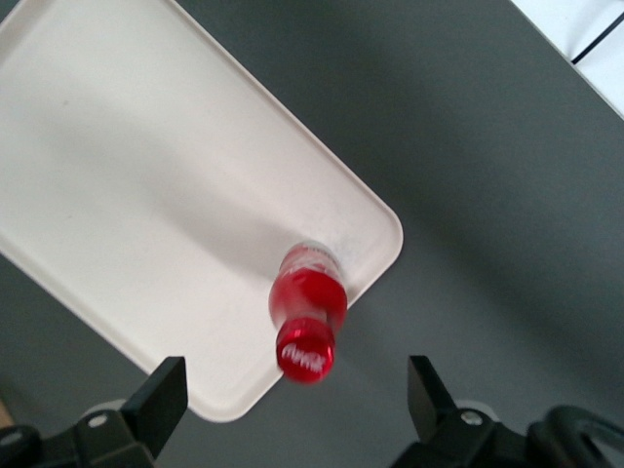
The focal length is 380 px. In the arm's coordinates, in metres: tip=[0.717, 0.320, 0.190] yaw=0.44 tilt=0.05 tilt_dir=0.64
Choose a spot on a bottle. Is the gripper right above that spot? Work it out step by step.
Bottle: pixel (308, 296)
Spot straight below the gripper: (293, 344)
Gap right in the image: about 0.009 m
Gap up in the image: about 0.009 m
Image right, in the arm's axes = (cos(yaw), sin(yaw)) = (cos(0.44), sin(0.44)) = (0.905, 0.426)
Image up, in the arm's axes = (-sin(yaw), cos(yaw)) = (-0.426, 0.905)
Move = gap right * image right + gap up * image up = 0.009 * (0.905, 0.426) + 0.009 * (-0.426, 0.905) = (0.004, 0.012) m
Goal = tip + move = (0.717, 0.320) + (0.004, 0.012) = (0.721, 0.332) m
Length of the move = sqrt(0.004^2 + 0.012^2) = 0.013 m
Lined up (within 0.02 m)? 0.013 < 0.02, so yes
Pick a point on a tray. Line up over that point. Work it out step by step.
Tray: pixel (161, 182)
Spot straight below the gripper: (293, 344)
Gap right in the image: about -0.120 m
Gap up in the image: about 0.081 m
Image right, in the arm's axes = (cos(yaw), sin(yaw)) = (cos(0.44), sin(0.44)) = (0.905, 0.426)
Image up, in the arm's axes = (-sin(yaw), cos(yaw)) = (-0.426, 0.905)
Move = gap right * image right + gap up * image up = -0.120 * (0.905, 0.426) + 0.081 * (-0.426, 0.905) = (-0.143, 0.022) m
Goal = tip + move = (0.717, 0.320) + (-0.143, 0.022) = (0.574, 0.342) m
Length of the move = sqrt((-0.143)^2 + 0.022^2) = 0.145 m
Lined up already (within 0.02 m)? 0.145 >= 0.02, so no
